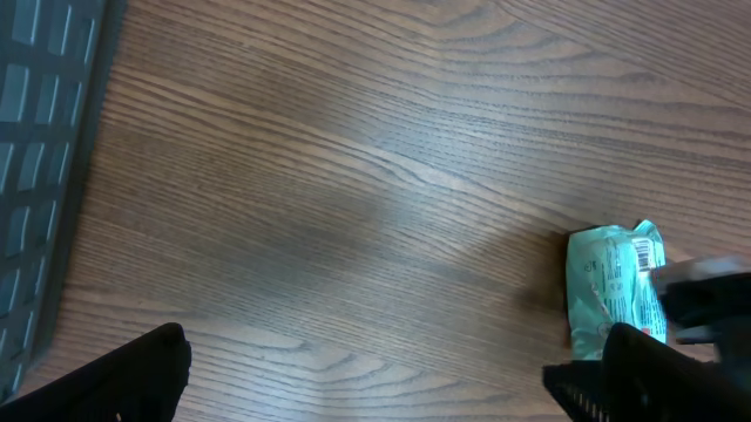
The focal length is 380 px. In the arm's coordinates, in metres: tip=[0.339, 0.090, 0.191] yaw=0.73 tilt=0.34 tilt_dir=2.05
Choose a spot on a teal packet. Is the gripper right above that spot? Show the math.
Teal packet: pixel (614, 253)
Where the gripper would land: (353, 224)
Offset right in the image ≈ 0.188 m
Offset up in the image ≈ -0.015 m
Image right, in the arm's axes = (cos(yaw), sin(yaw)) = (cos(0.73), sin(0.73)) = (0.745, 0.667)
Image up, in the arm's axes = (-sin(yaw), cos(yaw)) = (-0.667, 0.745)
Move = offset right × image right + offset up × image up = 0.188 × (0.745, 0.667) + (-0.015) × (-0.667, 0.745) = (0.150, 0.114) m
Target = tip + move = (0.339, 0.090) + (0.150, 0.114) = (0.489, 0.204) m
Length of the move = √(0.150² + 0.114²) = 0.188 m
Lined up (within 0.02 m)? 0.188 ≥ 0.02, so no
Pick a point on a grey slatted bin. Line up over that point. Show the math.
Grey slatted bin: pixel (59, 33)
Where the gripper would land: (353, 224)
Offset right in the image ≈ -0.150 m
Offset up in the image ≈ 0.109 m
Image right, in the arm's axes = (cos(yaw), sin(yaw)) = (cos(0.73), sin(0.73)) = (0.745, 0.667)
Image up, in the arm's axes = (-sin(yaw), cos(yaw)) = (-0.667, 0.745)
Move = offset right × image right + offset up × image up = -0.150 × (0.745, 0.667) + 0.109 × (-0.667, 0.745) = (-0.184, -0.019) m
Target = tip + move = (0.339, 0.090) + (-0.184, -0.019) = (0.155, 0.071) m
Length of the move = √((-0.184)² + (-0.019)²) = 0.185 m
Lined up before the move (within 0.02 m)? 0.185 ≥ 0.02, so no
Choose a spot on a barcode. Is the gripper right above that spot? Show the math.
Barcode: pixel (642, 244)
Where the gripper would land: (353, 224)
Offset right in the image ≈ 0.215 m
Offset up in the image ≈ -0.010 m
Image right, in the arm's axes = (cos(yaw), sin(yaw)) = (cos(0.73), sin(0.73)) = (0.745, 0.667)
Image up, in the arm's axes = (-sin(yaw), cos(yaw)) = (-0.667, 0.745)
Move = offset right × image right + offset up × image up = 0.215 × (0.745, 0.667) + (-0.010) × (-0.667, 0.745) = (0.167, 0.136) m
Target = tip + move = (0.339, 0.090) + (0.167, 0.136) = (0.506, 0.226) m
Length of the move = √(0.167² + 0.136²) = 0.215 m
Lined up (within 0.02 m)? 0.215 ≥ 0.02, so no
